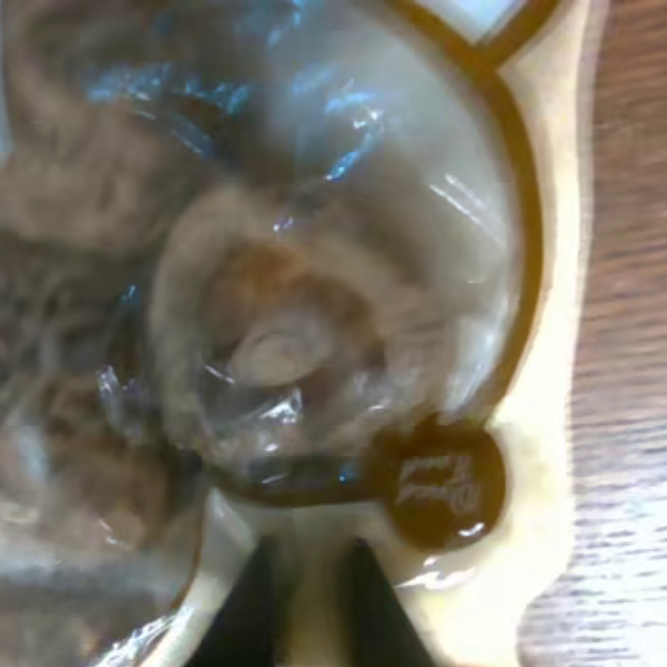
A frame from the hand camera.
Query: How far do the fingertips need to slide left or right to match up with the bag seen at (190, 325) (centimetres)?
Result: That's 2.1 centimetres to the left.
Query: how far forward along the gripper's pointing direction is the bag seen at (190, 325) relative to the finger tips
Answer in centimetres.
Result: Looks like 2.1 centimetres.
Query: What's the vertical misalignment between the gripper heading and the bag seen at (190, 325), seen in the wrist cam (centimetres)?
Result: It's 3.1 centimetres up.
